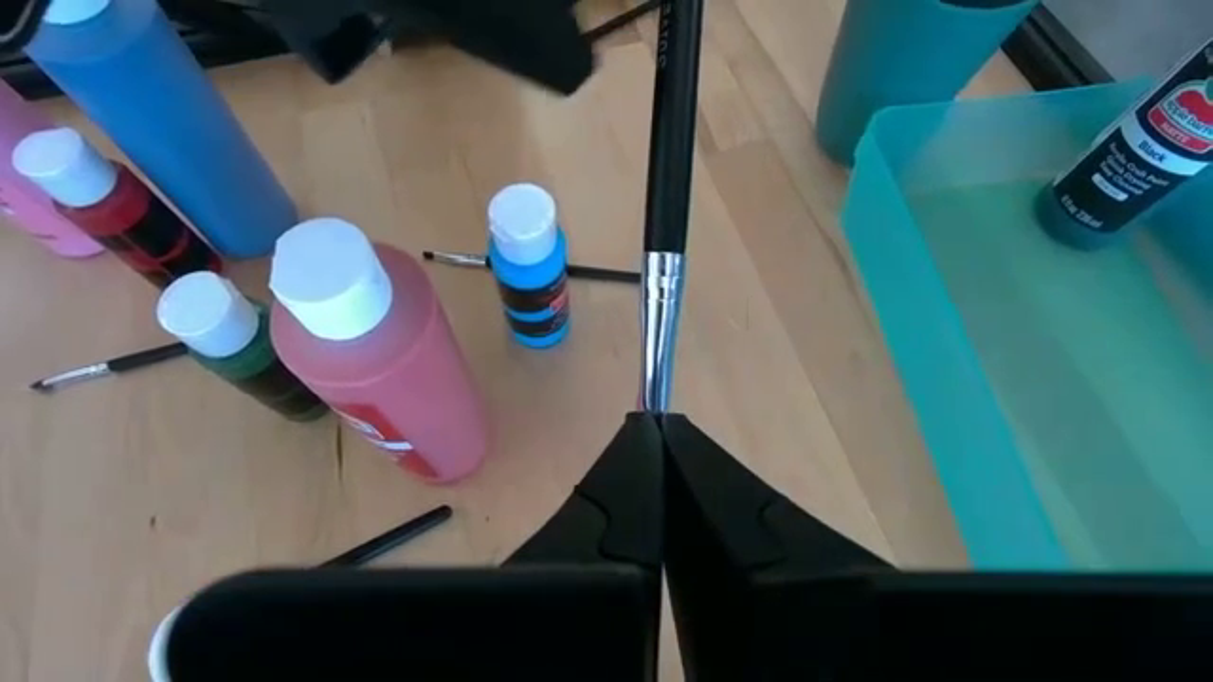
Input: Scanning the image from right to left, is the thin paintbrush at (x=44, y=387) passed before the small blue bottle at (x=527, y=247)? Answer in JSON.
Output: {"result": "no"}
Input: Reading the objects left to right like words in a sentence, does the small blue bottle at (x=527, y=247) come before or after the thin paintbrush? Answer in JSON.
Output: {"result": "after"}
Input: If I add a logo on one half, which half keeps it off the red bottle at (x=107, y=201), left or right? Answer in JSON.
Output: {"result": "right"}
